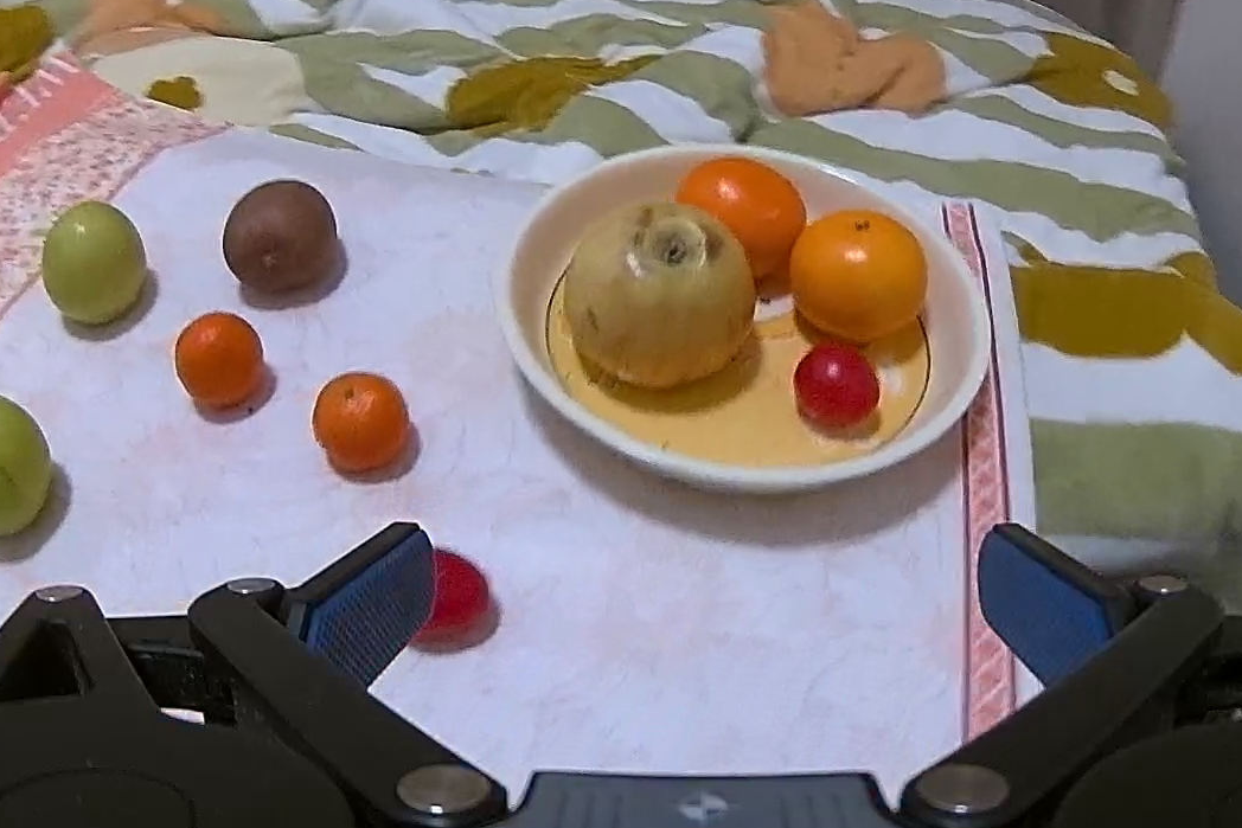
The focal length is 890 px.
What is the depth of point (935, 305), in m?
0.379
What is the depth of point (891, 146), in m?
0.868
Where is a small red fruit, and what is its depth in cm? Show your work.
Pixel: (836, 383)
Opposite edges: (804, 356), (866, 417)
Span in pixels = √((866 − 804)² + (417 − 356)²) = 87 px
True span ≈ 3.3 cm
Distance = focal length × true span / span in pixels = 890 × 3.3 / 87 = 33.8 cm
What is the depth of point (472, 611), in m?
0.259
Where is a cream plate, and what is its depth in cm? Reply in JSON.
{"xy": [730, 431], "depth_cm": 33.5}
